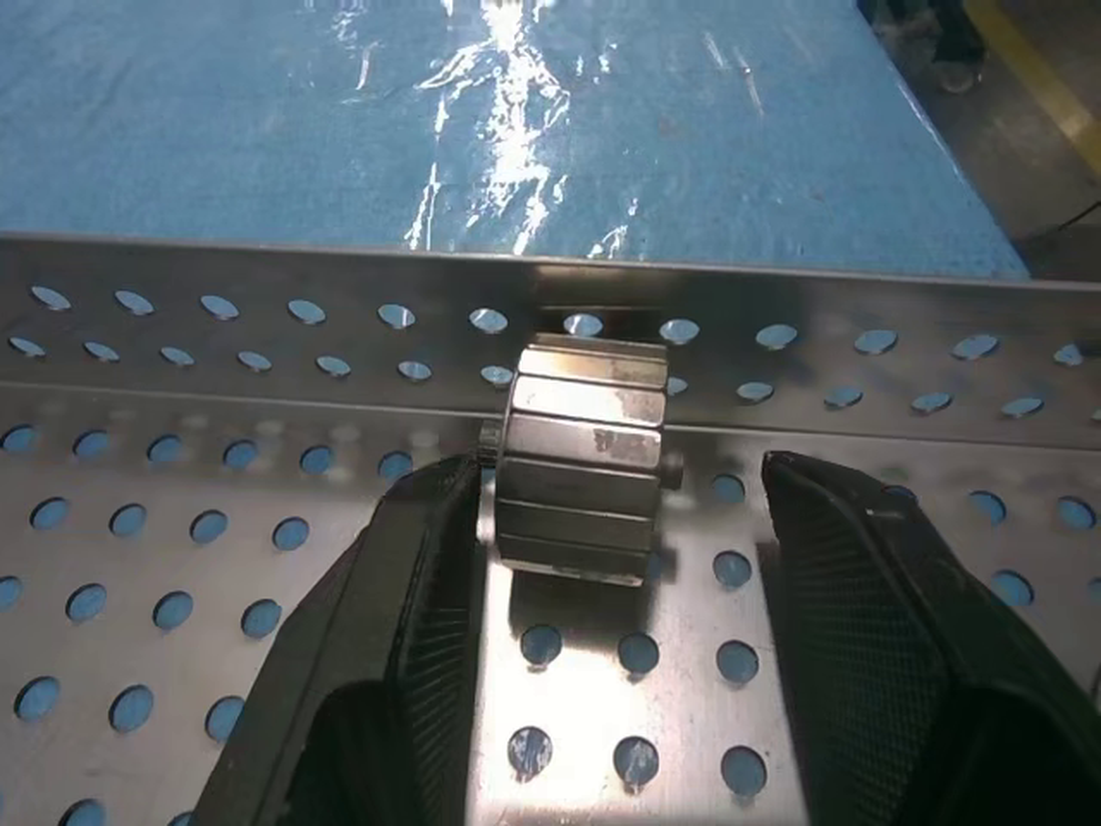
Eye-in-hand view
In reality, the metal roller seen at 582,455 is 2.9 centimetres wide.
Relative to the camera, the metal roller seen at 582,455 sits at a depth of 9.0 centimetres.
